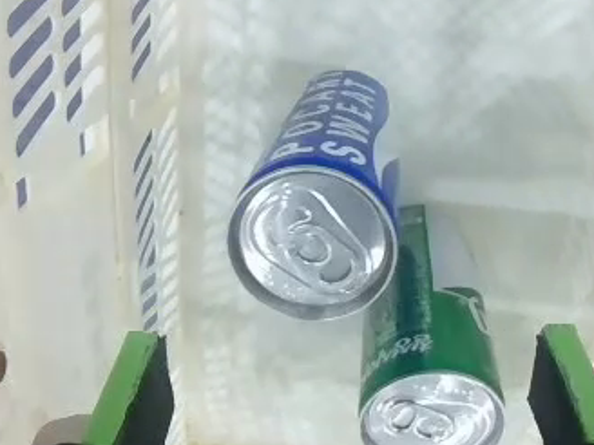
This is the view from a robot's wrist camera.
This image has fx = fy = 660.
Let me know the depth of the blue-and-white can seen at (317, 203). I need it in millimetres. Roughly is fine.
188 mm.
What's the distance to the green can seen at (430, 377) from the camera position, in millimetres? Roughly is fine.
212 mm.
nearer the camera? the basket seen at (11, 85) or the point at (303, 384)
The basket seen at (11, 85).
